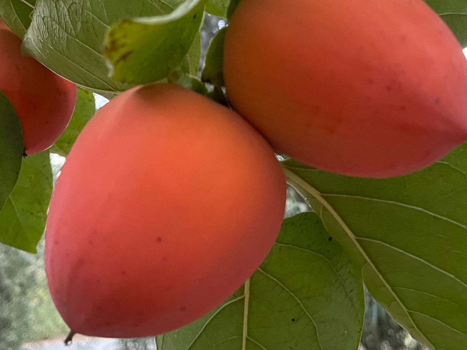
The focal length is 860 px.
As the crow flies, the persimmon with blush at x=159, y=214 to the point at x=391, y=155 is 7.1 centimeters.
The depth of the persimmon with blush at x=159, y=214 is 24.3 centimeters.
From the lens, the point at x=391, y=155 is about 25.8 centimeters away.
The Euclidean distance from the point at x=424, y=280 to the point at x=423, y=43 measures 11.0 centimeters.
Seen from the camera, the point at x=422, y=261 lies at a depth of 32.1 centimeters.
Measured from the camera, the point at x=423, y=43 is 25.6 centimeters away.
